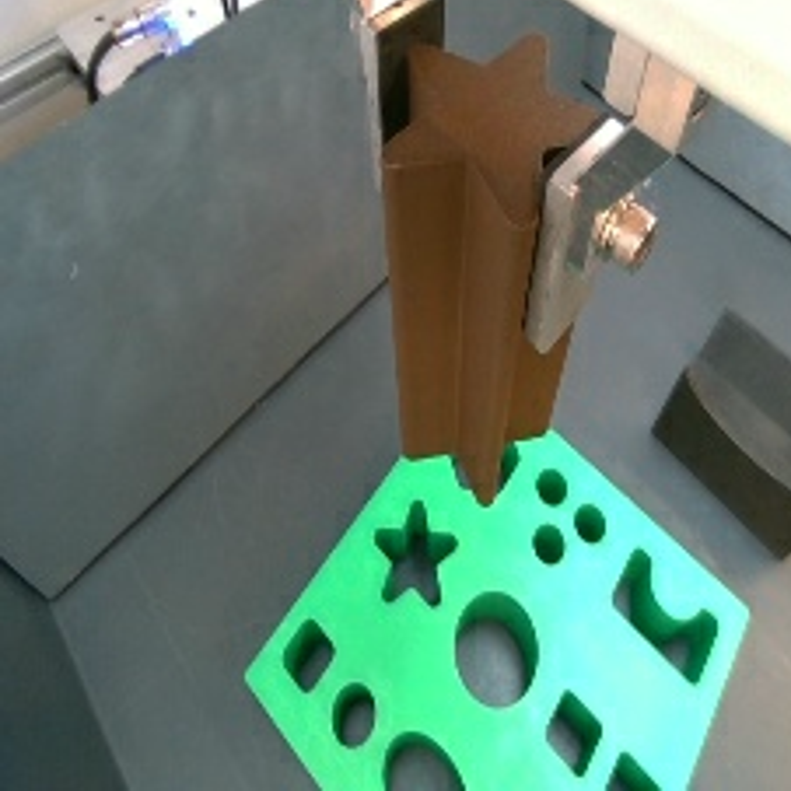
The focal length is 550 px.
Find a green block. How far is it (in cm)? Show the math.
Position in the image: (365, 582)
Opposite edges: (292, 610), (747, 610)
Apparent size = 747 - 292 = 455 px
Real size ~ 29.6 cm
Distance from the camera = focal length * real size / apparent size = 550 * 29.6 / 455 = 35.8 cm
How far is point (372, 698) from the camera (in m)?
0.34
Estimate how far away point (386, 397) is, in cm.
47.9
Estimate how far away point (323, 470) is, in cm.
44.7
